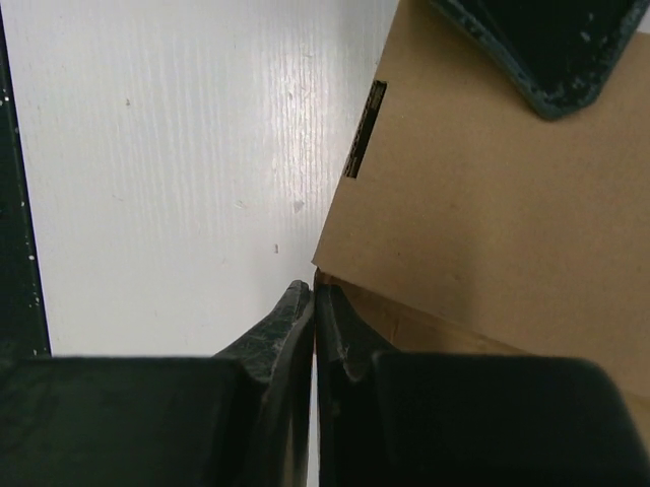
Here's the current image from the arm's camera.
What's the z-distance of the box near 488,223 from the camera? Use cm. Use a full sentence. In camera coordinates, the box near 488,223 has a depth of 11.7 cm.
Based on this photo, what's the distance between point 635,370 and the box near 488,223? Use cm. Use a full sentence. The box near 488,223 lies at a distance from point 635,370 of about 6.1 cm.
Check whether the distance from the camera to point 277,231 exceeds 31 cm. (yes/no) No.
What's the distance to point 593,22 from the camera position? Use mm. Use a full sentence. From the viewpoint of this photo, point 593,22 is 87 mm away.
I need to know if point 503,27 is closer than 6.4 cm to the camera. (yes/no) No.
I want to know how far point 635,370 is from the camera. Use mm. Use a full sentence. Seen from the camera, point 635,370 lies at a depth of 115 mm.
